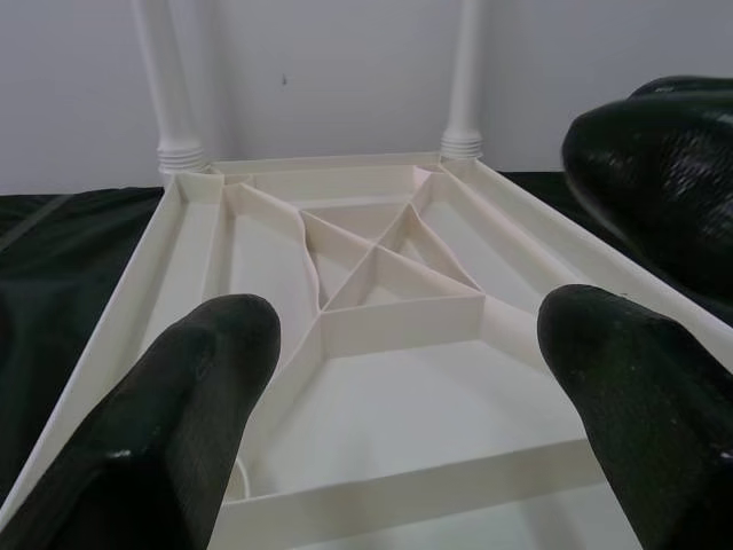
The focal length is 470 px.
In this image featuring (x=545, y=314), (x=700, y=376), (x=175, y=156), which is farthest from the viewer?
(x=175, y=156)

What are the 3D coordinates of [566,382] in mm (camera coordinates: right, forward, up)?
(39, 94, -22)

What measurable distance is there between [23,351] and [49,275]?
5.35 inches

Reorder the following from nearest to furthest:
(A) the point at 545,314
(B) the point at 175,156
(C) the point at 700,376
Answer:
(C) the point at 700,376, (A) the point at 545,314, (B) the point at 175,156

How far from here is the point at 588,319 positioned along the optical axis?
85 millimetres

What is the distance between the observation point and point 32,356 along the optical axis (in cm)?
34.2

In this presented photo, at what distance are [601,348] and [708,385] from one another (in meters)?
0.020

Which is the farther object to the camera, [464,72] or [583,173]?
[464,72]

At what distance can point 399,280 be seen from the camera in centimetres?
33.4

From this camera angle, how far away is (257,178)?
21.39 inches

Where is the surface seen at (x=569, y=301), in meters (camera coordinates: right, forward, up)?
(0.039, 0.092, -0.006)

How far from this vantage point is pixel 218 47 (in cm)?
58.2

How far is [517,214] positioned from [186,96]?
0.377 metres

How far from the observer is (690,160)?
0.068 metres

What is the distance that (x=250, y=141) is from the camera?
0.633 m

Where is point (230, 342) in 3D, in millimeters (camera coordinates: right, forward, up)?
(-24, 79, -12)

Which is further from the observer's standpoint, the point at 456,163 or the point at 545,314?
the point at 456,163

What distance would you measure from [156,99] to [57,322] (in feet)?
0.856

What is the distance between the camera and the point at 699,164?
6.8cm

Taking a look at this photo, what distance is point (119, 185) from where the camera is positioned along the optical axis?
0.606 meters

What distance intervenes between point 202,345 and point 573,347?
0.220 feet

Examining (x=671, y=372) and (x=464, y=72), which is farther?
(x=464, y=72)

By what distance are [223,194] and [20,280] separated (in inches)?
8.28
